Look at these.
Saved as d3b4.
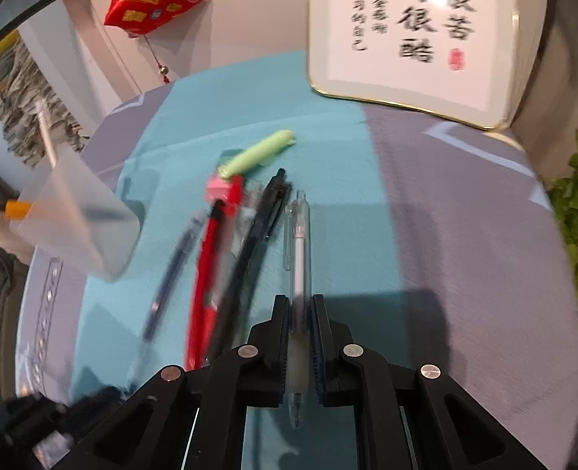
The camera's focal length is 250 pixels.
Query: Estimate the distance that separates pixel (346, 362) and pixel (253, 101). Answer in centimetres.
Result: approx. 24.6 cm
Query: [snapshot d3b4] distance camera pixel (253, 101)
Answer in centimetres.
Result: approx. 23.3 cm
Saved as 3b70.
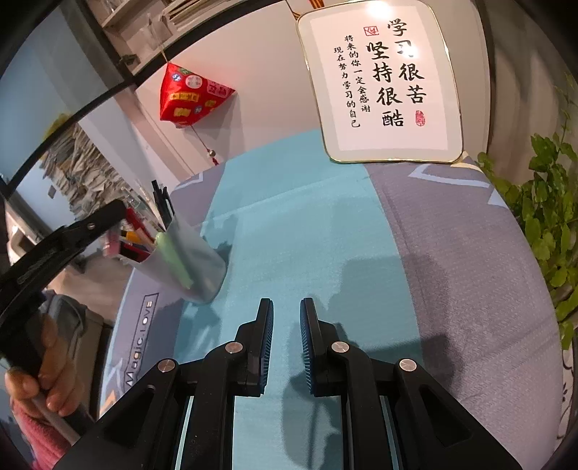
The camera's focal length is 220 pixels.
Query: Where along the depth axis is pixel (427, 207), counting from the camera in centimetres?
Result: approx. 19.8 cm
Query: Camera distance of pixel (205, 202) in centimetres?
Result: approx. 37.9 cm
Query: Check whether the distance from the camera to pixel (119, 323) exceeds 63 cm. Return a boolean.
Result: false
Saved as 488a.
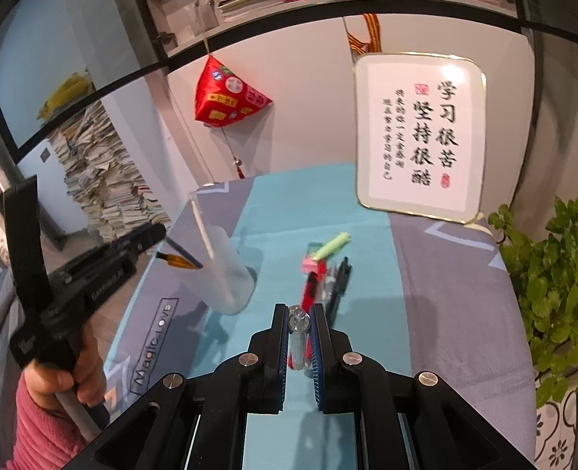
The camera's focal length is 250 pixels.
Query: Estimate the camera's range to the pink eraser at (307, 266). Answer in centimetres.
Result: approx. 31.5 cm
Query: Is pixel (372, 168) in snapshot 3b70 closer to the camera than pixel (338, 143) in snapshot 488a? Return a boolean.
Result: true
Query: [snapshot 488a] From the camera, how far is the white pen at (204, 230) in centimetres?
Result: approx. 27.1 cm
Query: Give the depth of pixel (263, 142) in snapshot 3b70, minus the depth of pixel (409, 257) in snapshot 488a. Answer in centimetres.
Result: 33.6 cm
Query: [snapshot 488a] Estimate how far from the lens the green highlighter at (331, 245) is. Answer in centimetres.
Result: approx. 32.1 cm
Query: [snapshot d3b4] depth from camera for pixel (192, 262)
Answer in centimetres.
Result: approx. 15.9 cm
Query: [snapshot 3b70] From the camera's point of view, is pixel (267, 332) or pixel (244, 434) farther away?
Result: pixel (244, 434)
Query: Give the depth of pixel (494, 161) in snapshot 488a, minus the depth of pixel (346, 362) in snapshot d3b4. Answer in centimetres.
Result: 47.6 cm
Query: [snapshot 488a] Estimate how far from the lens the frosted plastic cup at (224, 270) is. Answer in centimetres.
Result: approx. 26.5 cm
